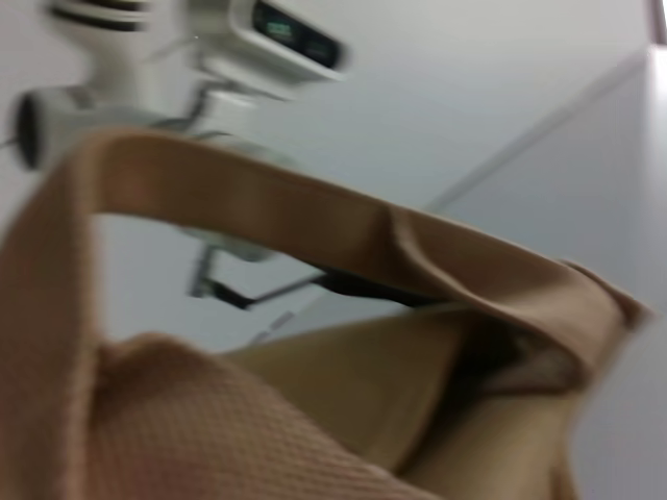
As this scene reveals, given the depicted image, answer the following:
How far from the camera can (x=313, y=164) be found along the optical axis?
35.97 inches

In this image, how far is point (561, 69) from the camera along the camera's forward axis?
105.0 cm

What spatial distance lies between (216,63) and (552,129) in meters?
0.87

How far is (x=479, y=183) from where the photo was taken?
1.02 m

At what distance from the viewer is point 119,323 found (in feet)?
2.86

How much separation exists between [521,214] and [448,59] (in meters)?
0.26

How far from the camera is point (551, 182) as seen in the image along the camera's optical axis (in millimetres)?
945

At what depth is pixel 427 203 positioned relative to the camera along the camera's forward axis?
1026 mm

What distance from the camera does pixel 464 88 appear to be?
3.215 ft

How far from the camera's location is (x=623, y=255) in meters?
0.78

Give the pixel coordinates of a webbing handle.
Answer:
(262,199)

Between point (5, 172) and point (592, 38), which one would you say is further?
point (592, 38)

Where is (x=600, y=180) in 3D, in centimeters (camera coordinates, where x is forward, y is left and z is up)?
(90.4, -37.0, 10.1)

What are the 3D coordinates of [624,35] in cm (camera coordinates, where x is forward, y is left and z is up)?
(108.8, -48.5, 36.8)

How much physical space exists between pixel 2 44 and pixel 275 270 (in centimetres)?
44.9

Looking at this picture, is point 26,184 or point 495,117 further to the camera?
point 495,117

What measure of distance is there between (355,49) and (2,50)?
1.433 ft
